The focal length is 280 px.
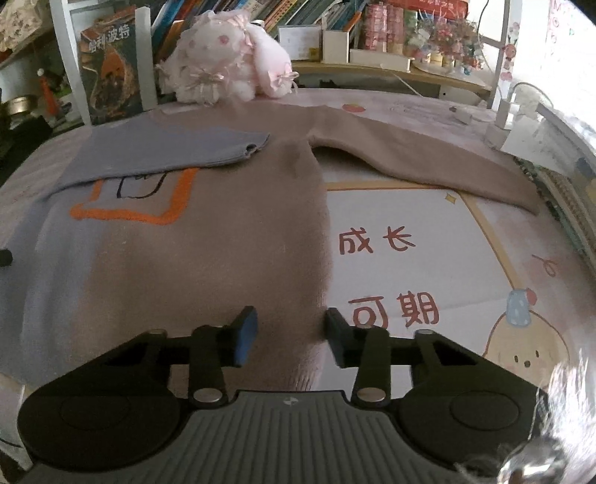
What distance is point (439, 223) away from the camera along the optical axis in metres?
0.22

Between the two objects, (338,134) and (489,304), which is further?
(338,134)

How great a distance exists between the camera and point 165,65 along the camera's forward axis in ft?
1.34

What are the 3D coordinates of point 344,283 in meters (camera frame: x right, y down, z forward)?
(0.037, 0.024, 0.188)

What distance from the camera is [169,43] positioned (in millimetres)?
426

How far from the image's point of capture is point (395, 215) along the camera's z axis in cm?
22.9

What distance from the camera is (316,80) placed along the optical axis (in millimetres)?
658

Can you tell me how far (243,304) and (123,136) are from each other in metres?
0.37

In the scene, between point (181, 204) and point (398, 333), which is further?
point (181, 204)

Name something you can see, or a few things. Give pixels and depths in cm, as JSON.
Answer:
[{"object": "pink plush toy", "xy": [223, 70], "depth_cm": 37.1}, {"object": "brown sleeve", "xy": [428, 156], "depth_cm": 28.3}, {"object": "upright book", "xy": [110, 70], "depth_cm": 37.4}, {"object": "sweater", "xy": [209, 253], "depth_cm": 19.3}]

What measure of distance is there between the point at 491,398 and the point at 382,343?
0.132 ft

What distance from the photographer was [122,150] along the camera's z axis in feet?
1.04

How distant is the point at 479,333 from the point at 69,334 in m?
0.29

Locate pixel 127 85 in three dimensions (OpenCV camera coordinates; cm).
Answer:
(-30.5, -30.8, 39.2)

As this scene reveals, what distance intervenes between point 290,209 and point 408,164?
0.15 metres

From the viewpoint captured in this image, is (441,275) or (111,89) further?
(111,89)

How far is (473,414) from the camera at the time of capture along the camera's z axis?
0.139 feet

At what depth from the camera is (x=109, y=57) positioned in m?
0.36
